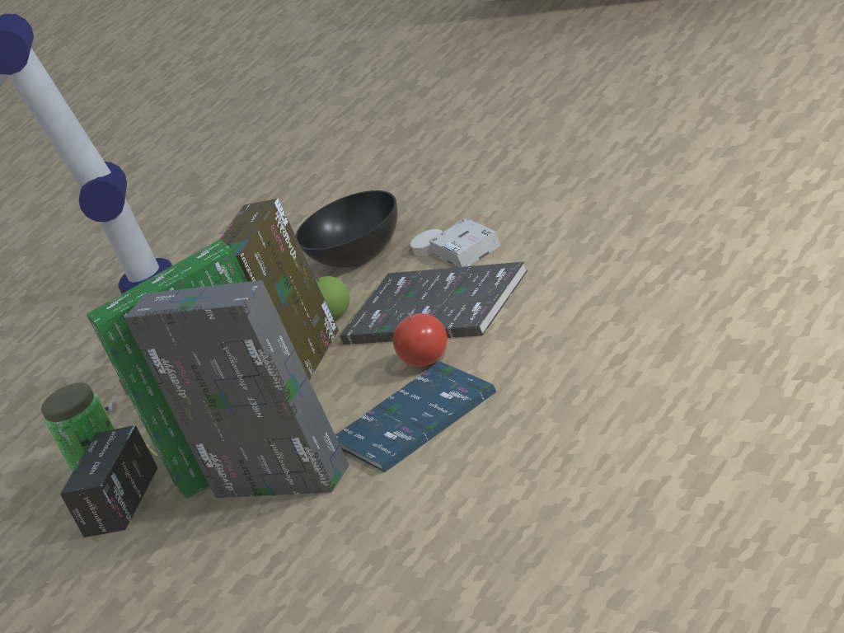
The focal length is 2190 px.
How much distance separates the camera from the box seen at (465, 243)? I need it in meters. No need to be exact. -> roughly 3.2 m
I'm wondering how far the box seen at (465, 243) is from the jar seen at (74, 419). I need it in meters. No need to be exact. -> roughly 0.6 m
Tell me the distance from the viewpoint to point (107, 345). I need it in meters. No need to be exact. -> roughly 2.8 m
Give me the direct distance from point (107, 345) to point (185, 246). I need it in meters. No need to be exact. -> roughly 0.8 m
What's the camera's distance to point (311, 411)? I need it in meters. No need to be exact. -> roughly 2.7 m
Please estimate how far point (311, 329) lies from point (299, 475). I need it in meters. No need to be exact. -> roughly 0.3 m
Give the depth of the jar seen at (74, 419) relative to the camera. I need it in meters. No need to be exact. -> roughly 3.0 m
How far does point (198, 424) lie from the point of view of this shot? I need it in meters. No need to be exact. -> roughly 2.8 m
